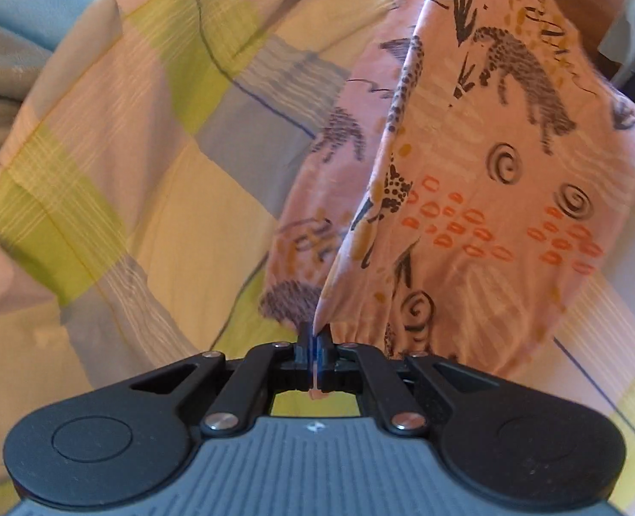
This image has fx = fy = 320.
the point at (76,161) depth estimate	23.4 centimetres
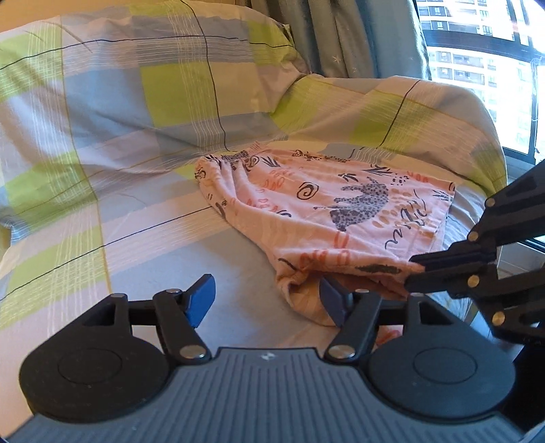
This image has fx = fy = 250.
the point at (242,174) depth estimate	36.4 centimetres
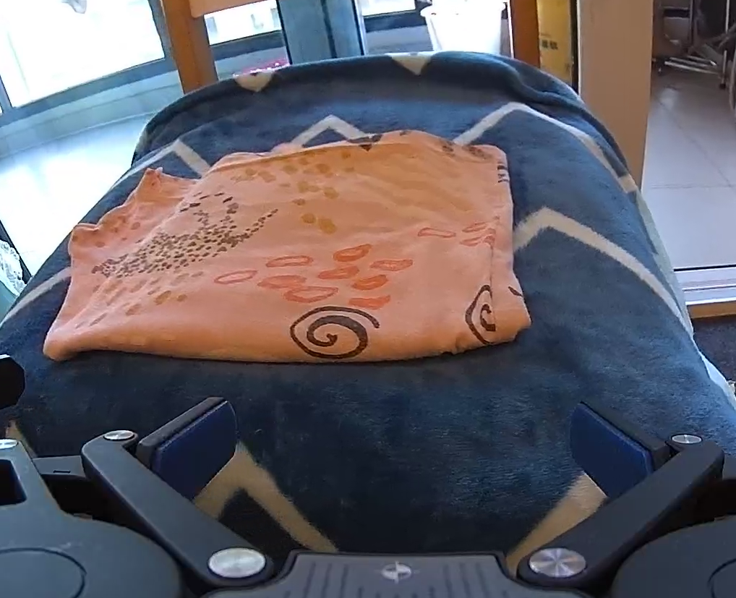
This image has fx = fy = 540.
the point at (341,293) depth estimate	25.7 centimetres
